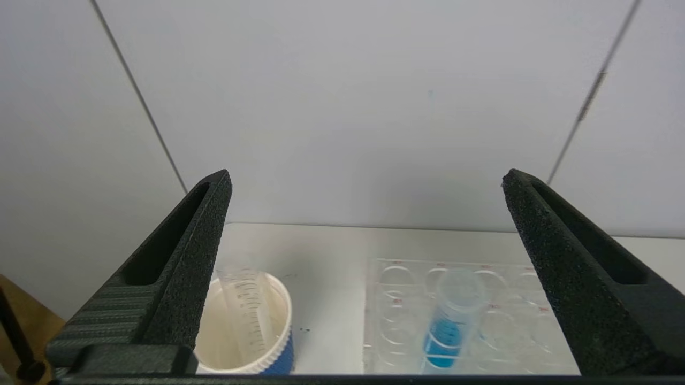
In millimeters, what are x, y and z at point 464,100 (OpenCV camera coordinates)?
(112, -79, 305)

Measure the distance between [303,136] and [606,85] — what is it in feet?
0.876

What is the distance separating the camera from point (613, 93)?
0.950ft

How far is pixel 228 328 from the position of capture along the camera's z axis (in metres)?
0.274

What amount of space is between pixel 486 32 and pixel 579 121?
0.130 meters

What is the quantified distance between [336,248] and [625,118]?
1.024 feet

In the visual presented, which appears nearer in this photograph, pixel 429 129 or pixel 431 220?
pixel 429 129

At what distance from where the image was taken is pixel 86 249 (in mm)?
547

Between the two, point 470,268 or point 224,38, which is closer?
point 224,38

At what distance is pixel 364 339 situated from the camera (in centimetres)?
32.5

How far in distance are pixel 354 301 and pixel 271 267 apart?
105 mm

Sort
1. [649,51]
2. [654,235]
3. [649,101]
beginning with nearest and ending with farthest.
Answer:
[649,51], [649,101], [654,235]

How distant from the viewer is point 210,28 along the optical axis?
10.81 inches

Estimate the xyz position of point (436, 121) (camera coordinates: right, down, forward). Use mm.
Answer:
(91, -64, 323)

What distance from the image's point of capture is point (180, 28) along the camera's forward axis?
0.906 ft

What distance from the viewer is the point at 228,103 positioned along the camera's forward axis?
32.3 centimetres

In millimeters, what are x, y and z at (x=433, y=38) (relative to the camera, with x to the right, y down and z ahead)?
(74, -118, 269)

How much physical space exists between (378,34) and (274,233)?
269 millimetres

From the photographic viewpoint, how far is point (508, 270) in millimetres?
364

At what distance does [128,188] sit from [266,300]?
0.262 meters

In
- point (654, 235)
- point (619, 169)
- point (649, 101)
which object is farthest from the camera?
point (654, 235)

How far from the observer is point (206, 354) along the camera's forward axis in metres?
0.245
